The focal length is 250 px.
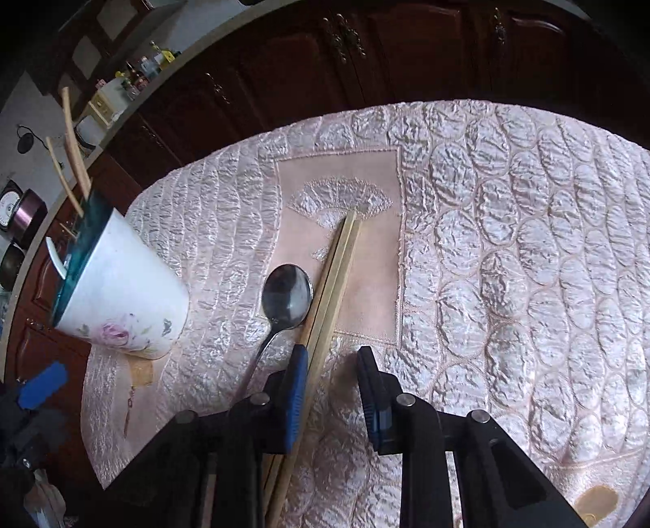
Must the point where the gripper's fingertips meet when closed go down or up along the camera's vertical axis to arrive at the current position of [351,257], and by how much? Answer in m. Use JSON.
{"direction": "up", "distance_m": 0.055}

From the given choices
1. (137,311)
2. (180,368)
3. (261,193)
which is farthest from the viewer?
(261,193)

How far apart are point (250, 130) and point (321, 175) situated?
747mm

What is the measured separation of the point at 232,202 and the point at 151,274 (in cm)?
9.9

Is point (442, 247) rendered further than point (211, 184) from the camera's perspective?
No

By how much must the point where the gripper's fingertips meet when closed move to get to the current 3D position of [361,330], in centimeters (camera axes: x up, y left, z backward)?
(1.2, -1.7, -0.8)

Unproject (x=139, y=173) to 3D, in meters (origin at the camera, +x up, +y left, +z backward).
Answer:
(0.563, 0.948, -0.877)

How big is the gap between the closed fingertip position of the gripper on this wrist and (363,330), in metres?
0.023

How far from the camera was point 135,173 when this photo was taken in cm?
87.5

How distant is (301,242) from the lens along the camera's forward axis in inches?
7.08

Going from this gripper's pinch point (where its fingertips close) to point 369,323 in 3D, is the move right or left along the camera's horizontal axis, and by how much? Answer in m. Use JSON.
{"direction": "right", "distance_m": 0.022}

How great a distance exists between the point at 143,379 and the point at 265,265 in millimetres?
173

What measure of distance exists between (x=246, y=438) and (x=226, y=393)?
4.01 inches

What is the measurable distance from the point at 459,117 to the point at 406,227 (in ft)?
0.304

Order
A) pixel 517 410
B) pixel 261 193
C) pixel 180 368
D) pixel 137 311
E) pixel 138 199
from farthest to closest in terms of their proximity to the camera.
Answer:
1. pixel 138 199
2. pixel 261 193
3. pixel 180 368
4. pixel 137 311
5. pixel 517 410

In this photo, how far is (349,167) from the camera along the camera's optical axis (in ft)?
0.538

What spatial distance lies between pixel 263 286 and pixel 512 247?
6.65 inches

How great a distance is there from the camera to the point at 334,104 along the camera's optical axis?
597 millimetres

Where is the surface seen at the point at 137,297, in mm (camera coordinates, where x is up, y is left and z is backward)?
(-9, 146, -148)

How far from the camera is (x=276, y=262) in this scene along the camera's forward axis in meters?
0.181

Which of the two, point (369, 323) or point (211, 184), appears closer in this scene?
point (369, 323)

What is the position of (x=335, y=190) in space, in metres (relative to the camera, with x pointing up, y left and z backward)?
(0.070, -0.004, -0.173)

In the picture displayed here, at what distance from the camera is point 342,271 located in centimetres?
15.7

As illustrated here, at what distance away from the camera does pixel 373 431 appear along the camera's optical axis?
72mm

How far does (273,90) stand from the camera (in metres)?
0.563

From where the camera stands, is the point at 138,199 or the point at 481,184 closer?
the point at 481,184

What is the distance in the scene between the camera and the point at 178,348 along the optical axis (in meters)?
0.184
